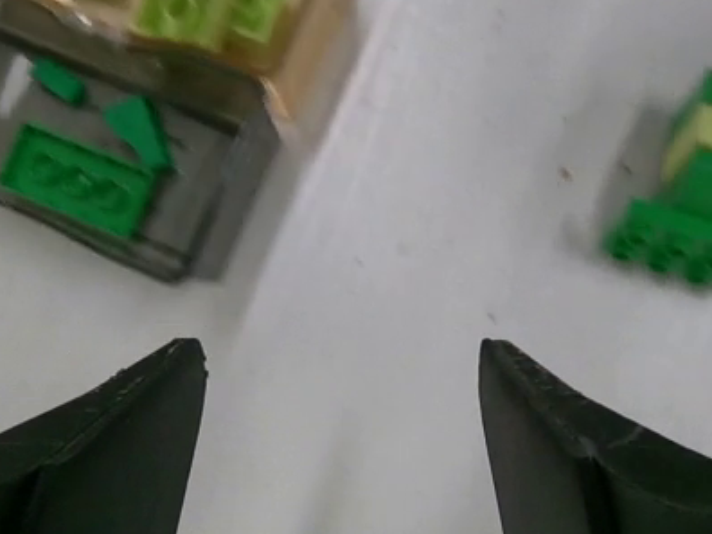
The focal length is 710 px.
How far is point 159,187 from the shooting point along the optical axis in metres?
0.316

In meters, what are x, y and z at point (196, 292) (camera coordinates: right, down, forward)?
(-0.070, 0.011, 0.312)

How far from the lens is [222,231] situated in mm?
273

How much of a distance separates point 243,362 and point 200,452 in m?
0.043

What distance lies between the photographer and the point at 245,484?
303 mm

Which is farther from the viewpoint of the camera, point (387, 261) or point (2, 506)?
point (387, 261)

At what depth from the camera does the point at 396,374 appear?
30.3 cm

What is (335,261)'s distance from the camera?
310mm

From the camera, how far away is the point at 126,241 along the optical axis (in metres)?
0.313

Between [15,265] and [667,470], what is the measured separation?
30.7 centimetres

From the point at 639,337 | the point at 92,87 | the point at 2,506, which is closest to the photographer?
the point at 2,506

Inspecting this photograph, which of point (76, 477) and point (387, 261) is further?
point (387, 261)

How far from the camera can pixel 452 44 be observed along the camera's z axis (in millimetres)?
316

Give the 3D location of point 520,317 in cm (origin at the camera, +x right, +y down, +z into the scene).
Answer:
(7.1, 2.2, 30.3)

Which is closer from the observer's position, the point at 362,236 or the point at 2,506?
the point at 2,506

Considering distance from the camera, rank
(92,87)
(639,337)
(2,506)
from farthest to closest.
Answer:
1. (92,87)
2. (639,337)
3. (2,506)

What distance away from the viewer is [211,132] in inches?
12.51

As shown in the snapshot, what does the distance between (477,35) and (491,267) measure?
104mm

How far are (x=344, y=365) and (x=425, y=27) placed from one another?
6.10 inches

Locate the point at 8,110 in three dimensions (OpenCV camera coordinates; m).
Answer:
(-0.160, -0.072, 0.323)

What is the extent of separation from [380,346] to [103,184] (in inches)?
5.49

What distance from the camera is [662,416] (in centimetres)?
29.5

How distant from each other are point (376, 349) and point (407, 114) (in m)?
0.105
